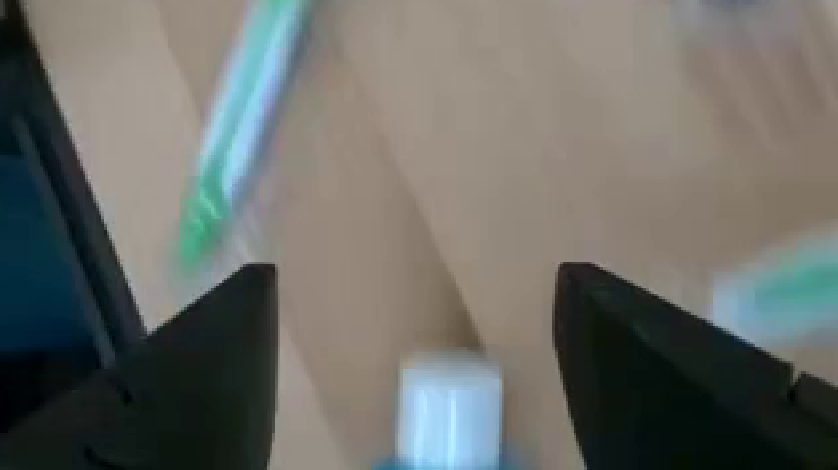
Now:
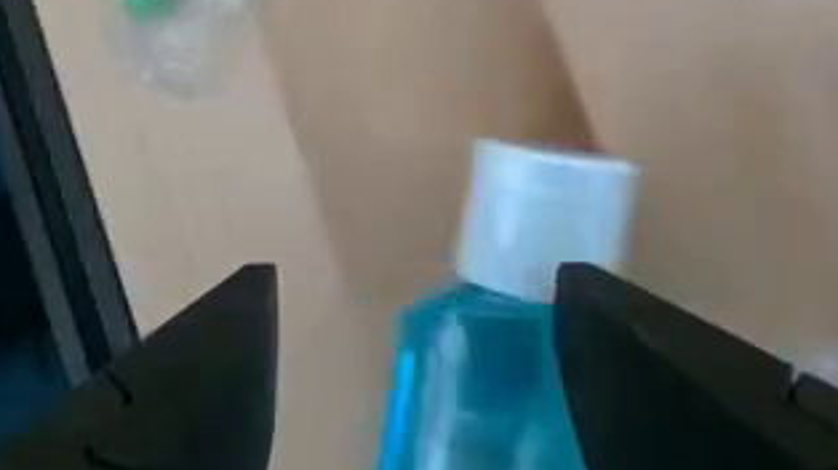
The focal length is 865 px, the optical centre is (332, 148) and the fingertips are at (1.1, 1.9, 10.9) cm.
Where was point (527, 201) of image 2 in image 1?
[435, 409]
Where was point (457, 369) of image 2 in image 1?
out of view
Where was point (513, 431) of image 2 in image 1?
out of view
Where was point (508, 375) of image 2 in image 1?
out of view
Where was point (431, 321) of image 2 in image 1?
out of view
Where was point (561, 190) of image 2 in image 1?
[456, 402]
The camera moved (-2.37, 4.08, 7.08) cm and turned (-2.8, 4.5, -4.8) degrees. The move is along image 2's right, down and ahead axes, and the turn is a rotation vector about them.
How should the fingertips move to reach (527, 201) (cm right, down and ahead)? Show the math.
In image 1: (435, 409)
Lens distortion: small
Corrected for the turn = (435, 409) rotated by (2.8, -4.5, 4.8) degrees = (346, 367)
Shift in x = 346 - 527 = -181 px
Pixels from centre = 346 - 332 = 14 px
Depth = (focal length * move right - pixels from centre * move ahead) / shift = (865 * (-2.37) - 14 * 7.08) / (-181) = (-2050.05 - 99.12) / (-181) = -2149.17 / (-181) = 11.9 cm
Right of the camera = (x - centre x) * depth / focal length = (527 - 332) * 11.9 / 865 = 2.7 cm
Down from the camera = (y - centre y) * depth / focal length = (201 - 148) * 11.9 / 865 = 0.7 cm
Offset = (right, down, depth) - fingertips = (2.7, 0.7, 11.9) - (1.1, 1.9, 10.9) = (1.6, -1.2, 1.0) cm
If I closed now, would that point be between the fingertips? maybe
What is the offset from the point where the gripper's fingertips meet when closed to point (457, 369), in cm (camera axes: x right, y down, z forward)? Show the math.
In image 1: out of view, so can't triangulate
Depth ~ 12.4 cm
Right of the camera = (x - centre x) * depth / focal length = (457 - 332) * 12.4 / 865 = 1.8 cm
Down from the camera = (y - centre y) * depth / focal length = (369 - 148) * 12.4 / 865 = 3.2 cm
Offset = (right, down, depth) - fingertips = (1.8, 3.2, 12.4) - (1.1, 1.9, 10.9) = (0.7, 1.3, 1.5) cm
If I closed now, would that point be between the fingertips? maybe
